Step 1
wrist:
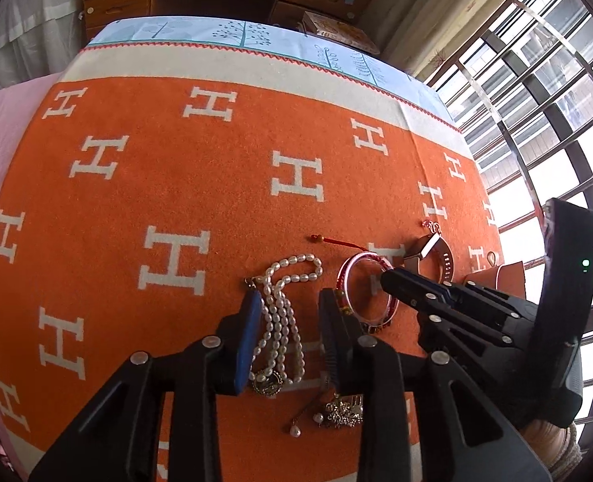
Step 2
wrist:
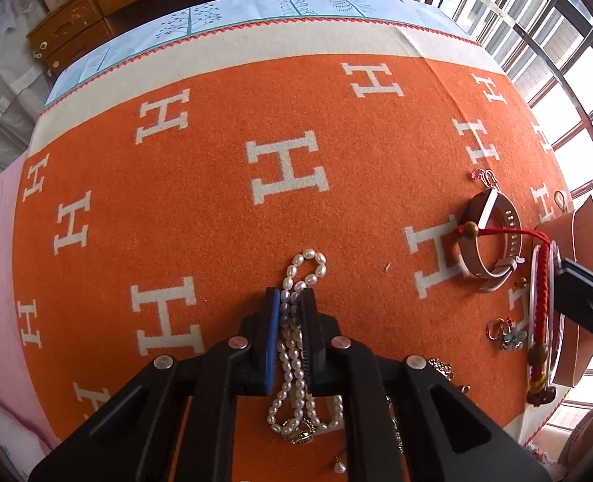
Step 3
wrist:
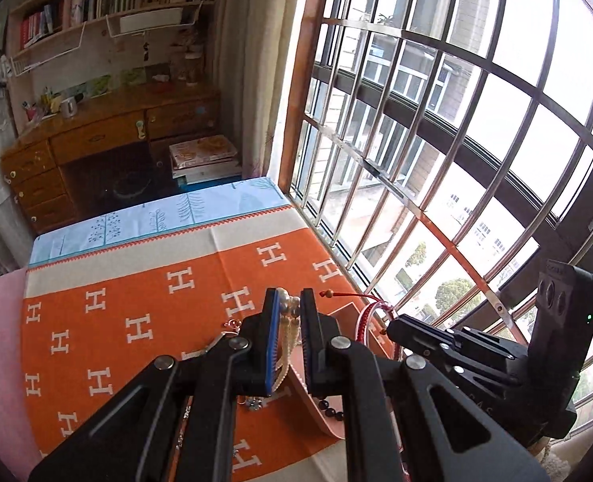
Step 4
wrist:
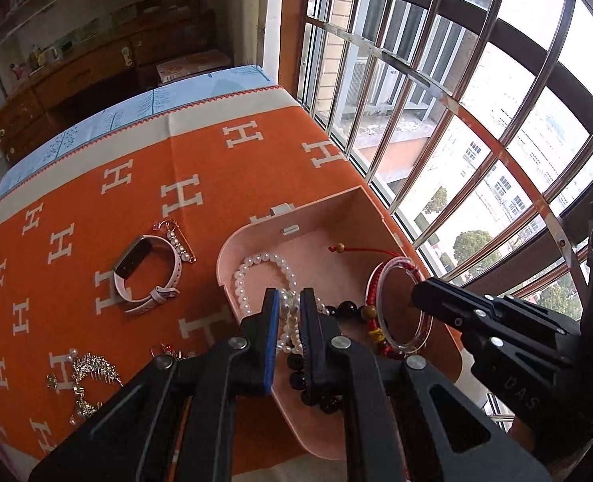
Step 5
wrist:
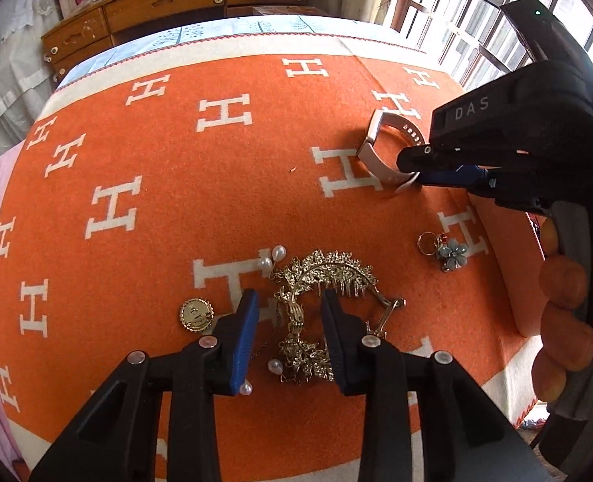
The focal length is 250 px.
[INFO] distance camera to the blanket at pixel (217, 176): 155 mm
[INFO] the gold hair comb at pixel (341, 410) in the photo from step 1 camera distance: 149 mm
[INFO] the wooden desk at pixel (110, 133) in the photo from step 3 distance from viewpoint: 750 mm
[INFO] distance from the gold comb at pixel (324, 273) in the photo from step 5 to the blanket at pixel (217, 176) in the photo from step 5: 94 mm
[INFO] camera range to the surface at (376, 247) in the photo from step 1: 207 mm
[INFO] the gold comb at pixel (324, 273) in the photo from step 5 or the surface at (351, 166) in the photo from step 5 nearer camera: the gold comb at pixel (324, 273) in the photo from step 5
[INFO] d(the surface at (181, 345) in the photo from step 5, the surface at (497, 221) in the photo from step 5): 241 mm
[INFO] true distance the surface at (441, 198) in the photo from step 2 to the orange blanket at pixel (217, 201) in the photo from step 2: 147 mm
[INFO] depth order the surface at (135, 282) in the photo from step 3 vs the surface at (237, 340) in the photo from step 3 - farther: the surface at (135, 282) in the photo from step 3
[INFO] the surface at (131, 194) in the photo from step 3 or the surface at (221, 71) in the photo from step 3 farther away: the surface at (131, 194) in the photo from step 3
